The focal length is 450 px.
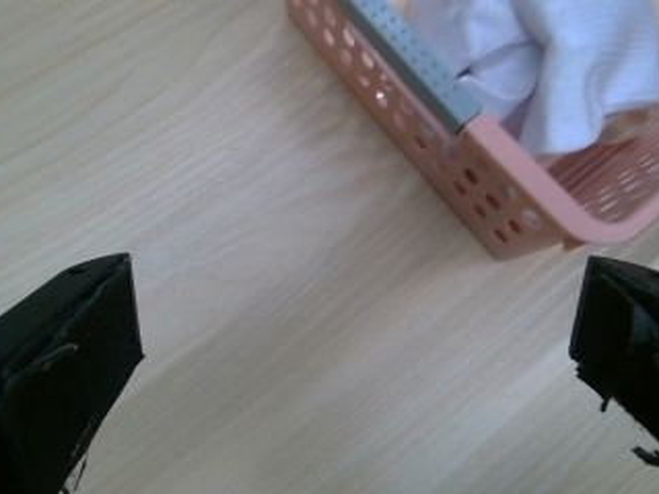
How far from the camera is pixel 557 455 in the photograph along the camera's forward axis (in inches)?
8.61

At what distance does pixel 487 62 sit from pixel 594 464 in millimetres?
199

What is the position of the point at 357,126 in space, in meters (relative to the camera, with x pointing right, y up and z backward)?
(0.015, 0.067, -0.251)

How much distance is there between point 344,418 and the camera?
0.215m

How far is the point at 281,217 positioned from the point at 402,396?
109mm

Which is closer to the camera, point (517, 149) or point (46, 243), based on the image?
point (517, 149)

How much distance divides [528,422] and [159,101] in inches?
10.08

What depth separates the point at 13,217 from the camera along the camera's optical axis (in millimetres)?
224

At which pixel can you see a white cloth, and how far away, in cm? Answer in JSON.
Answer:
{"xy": [575, 62], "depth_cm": 17.6}

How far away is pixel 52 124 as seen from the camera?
0.238 metres

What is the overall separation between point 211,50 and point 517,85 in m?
0.168

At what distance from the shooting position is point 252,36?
0.854ft

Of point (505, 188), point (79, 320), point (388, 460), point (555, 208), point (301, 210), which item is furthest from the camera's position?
point (301, 210)

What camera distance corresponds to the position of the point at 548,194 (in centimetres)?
15.7

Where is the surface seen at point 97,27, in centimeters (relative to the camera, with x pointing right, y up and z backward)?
(-13.5, 12.8, -25.4)

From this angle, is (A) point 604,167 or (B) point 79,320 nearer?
(B) point 79,320

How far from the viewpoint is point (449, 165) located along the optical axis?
21.3 centimetres

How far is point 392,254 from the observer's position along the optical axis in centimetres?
23.5
